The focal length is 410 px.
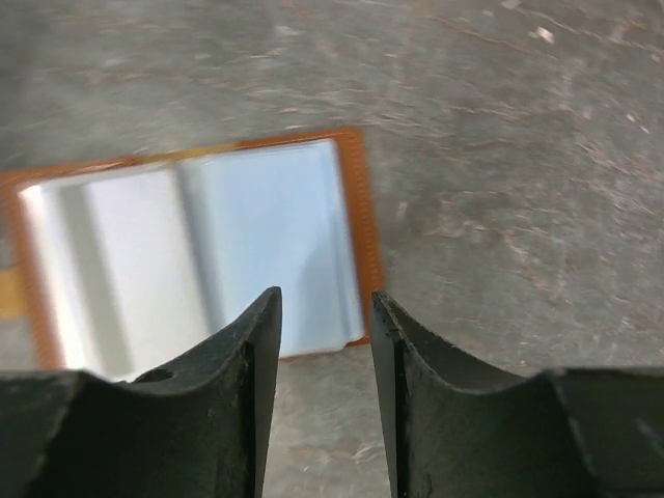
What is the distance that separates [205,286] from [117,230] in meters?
0.044

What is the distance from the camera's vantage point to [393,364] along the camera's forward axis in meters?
0.095

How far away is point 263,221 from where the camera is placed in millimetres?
184

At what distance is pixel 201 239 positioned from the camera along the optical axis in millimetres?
181

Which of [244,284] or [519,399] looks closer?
[519,399]

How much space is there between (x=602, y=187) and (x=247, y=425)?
219 mm

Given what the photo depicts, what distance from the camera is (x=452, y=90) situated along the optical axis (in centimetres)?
19.8

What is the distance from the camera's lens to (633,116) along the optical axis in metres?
0.212

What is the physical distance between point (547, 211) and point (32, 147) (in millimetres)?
248

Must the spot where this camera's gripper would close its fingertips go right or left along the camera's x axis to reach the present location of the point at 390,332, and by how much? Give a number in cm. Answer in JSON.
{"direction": "right", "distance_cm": 1.7}

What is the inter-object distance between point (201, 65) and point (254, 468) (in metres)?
0.166

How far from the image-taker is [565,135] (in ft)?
0.683

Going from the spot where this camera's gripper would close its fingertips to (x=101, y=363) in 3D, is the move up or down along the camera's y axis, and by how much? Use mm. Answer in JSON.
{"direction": "down", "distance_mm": 33}

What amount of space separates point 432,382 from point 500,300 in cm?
16.1

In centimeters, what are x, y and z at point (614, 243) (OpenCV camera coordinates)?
(15.4, -0.4, 21.7)

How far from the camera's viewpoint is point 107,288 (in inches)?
6.93

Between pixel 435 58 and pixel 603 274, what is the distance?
5.73 inches

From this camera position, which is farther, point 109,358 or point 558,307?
point 558,307

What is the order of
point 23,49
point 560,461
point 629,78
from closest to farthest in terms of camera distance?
1. point 560,461
2. point 23,49
3. point 629,78

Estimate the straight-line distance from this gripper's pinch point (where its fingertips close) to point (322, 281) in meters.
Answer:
0.040

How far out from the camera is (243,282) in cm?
18.5

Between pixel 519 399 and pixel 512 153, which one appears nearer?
pixel 519 399

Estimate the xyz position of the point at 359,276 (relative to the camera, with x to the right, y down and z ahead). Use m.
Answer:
(0.014, 0.013, 0.200)

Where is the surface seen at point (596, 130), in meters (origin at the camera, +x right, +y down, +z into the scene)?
(0.139, -0.063, 0.210)

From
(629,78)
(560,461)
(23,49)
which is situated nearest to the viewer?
(560,461)

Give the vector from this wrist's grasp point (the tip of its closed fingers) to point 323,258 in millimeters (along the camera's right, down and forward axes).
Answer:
(-1, -14, 40)

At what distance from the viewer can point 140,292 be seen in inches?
7.02
